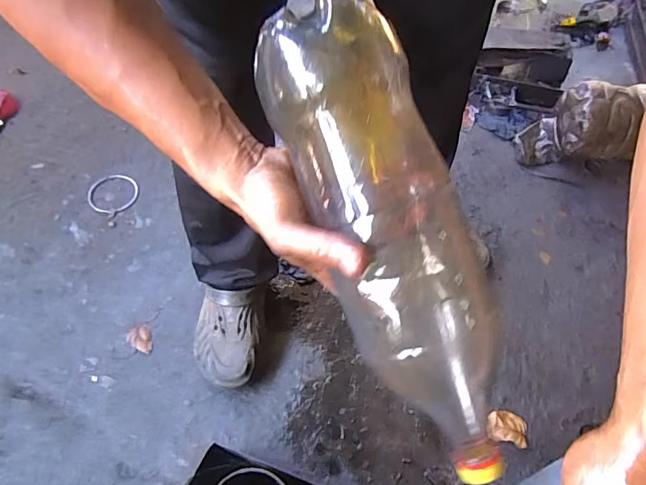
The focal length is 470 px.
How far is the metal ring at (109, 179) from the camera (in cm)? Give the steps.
Edge pixels: (86, 195), (139, 195)
Actual size ≈ 11.1 cm
Apparent size = 139 − 86 = 53 px
Depth = focal length × actual size ÷ apparent size = 470 × 11.1 ÷ 53 = 98.4 cm
